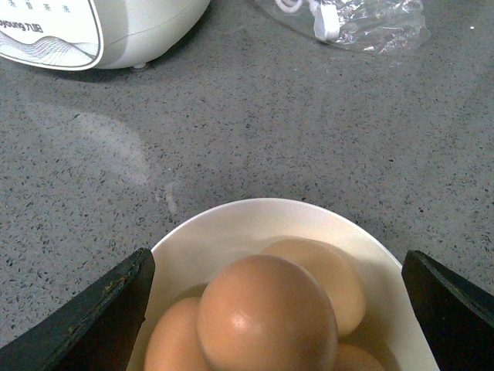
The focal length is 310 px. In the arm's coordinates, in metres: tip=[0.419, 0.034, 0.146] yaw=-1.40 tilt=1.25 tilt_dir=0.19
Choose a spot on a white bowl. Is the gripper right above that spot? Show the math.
White bowl: pixel (228, 232)
Going straight down, the gripper lands at: (270, 328)
Error right in the picture ≈ -0.018 m
Error up in the picture ≈ 0.030 m
Picture right, in the arm's axes = (cos(yaw), sin(yaw)) = (cos(-1.40), sin(-1.40)) = (0.170, -0.985)
Picture up, in the arm's axes = (-sin(yaw), cos(yaw)) = (0.985, 0.170)
Move = error right × picture right + error up × picture up = -0.018 × (0.170, -0.985) + 0.030 × (0.985, 0.170) = (0.026, 0.023) m
Target = tip + move = (0.419, 0.034) + (0.026, 0.023) = (0.445, 0.057) m
Distance to move = √(0.026² + 0.023²) = 0.035 m
Lined up (within 0.02 m)? 0.035 ≥ 0.02, so no
